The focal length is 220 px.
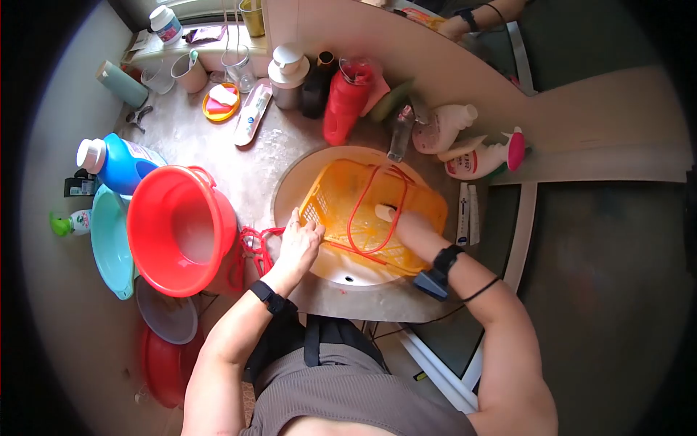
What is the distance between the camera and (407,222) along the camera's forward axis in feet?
1.498

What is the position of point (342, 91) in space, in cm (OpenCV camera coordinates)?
(-3.1, -21.3, 31.9)

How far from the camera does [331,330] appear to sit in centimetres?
49.9

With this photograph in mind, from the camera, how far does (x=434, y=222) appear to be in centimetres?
53.4

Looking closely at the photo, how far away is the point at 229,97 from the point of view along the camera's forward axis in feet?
1.267

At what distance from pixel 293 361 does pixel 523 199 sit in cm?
69.0

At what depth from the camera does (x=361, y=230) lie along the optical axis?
2.073 ft

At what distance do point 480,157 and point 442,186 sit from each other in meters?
0.170

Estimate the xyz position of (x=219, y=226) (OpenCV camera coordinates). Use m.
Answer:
(-0.211, 0.005, 0.282)

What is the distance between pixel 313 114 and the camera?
0.454 m

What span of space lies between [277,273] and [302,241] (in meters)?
0.082

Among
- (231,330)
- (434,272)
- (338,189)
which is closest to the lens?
(231,330)

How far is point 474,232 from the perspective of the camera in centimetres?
61.1

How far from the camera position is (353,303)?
1.769ft

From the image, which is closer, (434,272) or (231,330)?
(231,330)

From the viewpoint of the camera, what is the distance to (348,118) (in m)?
0.367

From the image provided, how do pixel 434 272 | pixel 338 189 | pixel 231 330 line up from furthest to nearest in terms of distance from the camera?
pixel 338 189
pixel 434 272
pixel 231 330

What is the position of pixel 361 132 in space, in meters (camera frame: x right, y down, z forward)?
(-0.002, -0.224, 0.525)

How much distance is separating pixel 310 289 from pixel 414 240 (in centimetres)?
26.8

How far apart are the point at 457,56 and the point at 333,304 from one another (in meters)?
0.633

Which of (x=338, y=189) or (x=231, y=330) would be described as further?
(x=338, y=189)

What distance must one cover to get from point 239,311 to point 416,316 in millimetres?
466
